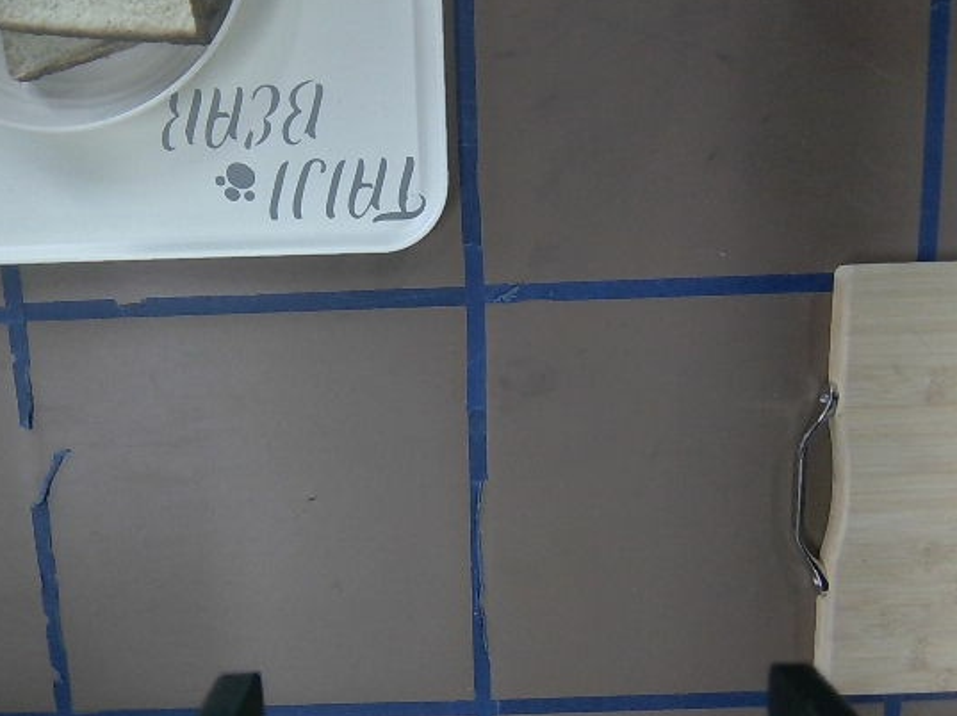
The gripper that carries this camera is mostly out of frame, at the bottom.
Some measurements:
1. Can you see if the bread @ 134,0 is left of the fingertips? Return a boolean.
True
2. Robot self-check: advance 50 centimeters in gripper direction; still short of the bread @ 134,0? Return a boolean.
False
